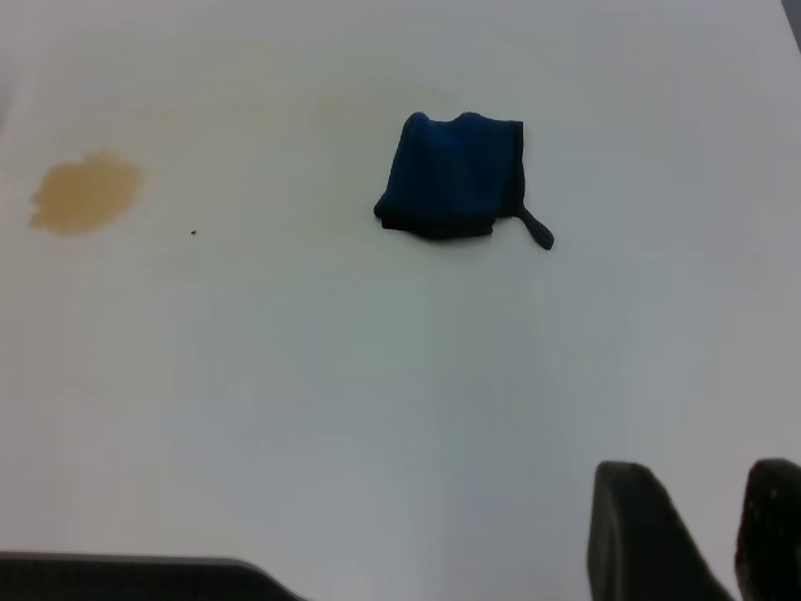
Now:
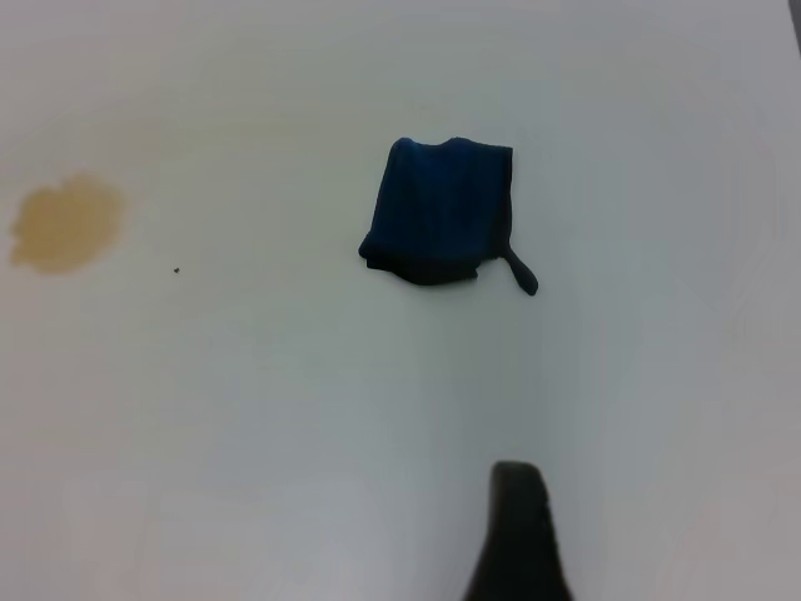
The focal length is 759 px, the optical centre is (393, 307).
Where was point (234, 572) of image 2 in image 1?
[244, 512]
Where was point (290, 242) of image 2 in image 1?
[306, 206]
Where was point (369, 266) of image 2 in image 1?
[384, 226]
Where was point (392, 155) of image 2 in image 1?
[406, 129]
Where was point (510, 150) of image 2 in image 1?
[520, 124]
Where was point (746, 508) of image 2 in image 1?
[785, 446]
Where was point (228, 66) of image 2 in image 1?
[247, 61]
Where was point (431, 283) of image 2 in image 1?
[446, 238]
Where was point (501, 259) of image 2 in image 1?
[515, 218]
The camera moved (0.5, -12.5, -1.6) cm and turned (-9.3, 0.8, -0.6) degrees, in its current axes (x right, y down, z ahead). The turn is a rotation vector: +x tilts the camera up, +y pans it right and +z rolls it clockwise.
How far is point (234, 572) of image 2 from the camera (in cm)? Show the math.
Same point in image 1: (244, 512)
Lens distortion: small
Corrected for the turn = (244, 512) rotated by (9.3, -0.8, 0.6) degrees = (236, 383)
Disparity in y = 383 - 572 = -189 px
Pixels from centre = 383 - 307 = 76 px
Depth = (focal length × move down - pixels from centre × move ahead) / disparity = (759 × (-12.5) - 76 × (-1.6)) / (-189) = (-9487.5 - (-121.6)) / (-189) = -9365.9 / (-189) = 49.6 cm
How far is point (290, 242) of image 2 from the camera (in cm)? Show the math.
Same point in image 1: (306, 206)
Lens distortion: small
Corrected for the turn = (306, 206) rotated by (9.3, -0.8, 0.6) degrees = (294, 75)
Disparity in y = 75 - 242 = -167 px
Pixels from centre = 75 - 307 = -232 px
Depth = (focal length × move down - pixels from centre × move ahead) / disparity = (759 × (-12.5) - (-232) × (-1.6)) / (-167) = (-9487.5 - 371.2) / (-167) = -9858.7 / (-167) = 59.0 cm
